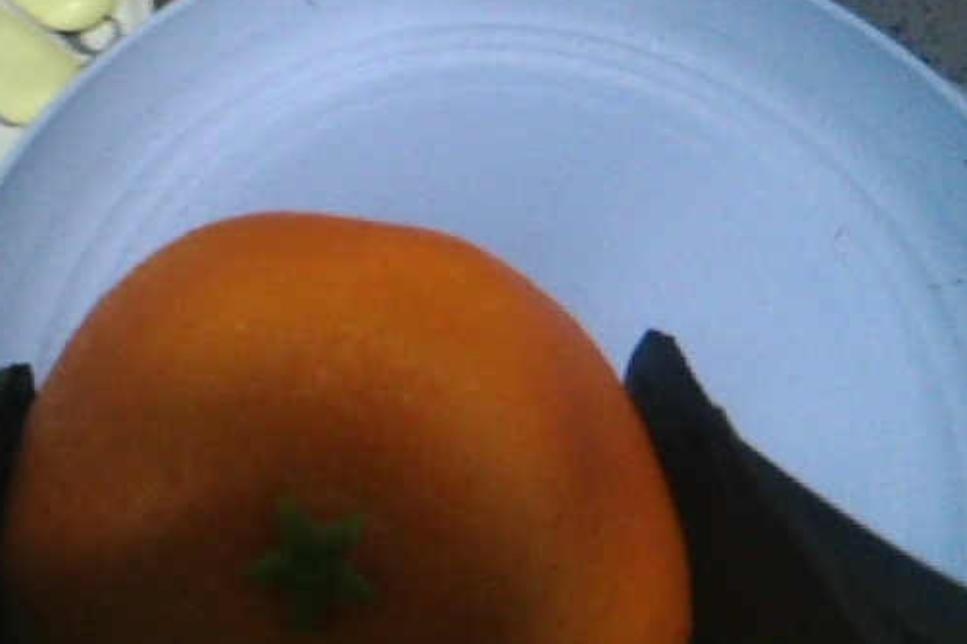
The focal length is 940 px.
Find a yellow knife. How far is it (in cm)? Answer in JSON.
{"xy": [0, 56], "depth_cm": 23.0}
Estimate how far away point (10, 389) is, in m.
0.096
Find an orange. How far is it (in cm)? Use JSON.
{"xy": [350, 406], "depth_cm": 8.1}
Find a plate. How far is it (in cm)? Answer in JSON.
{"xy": [668, 129], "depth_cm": 22.2}
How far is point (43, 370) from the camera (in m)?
0.186
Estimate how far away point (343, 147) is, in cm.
22.1
